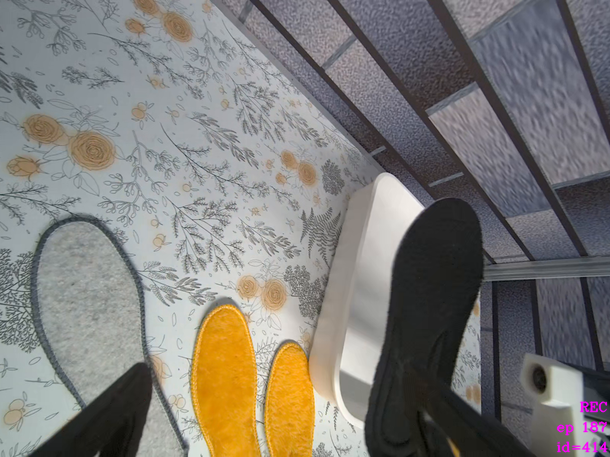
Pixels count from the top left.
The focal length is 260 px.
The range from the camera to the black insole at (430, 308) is 9.1 inches.
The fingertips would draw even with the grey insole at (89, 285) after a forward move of 4.9 inches.
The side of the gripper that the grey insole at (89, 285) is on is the left.
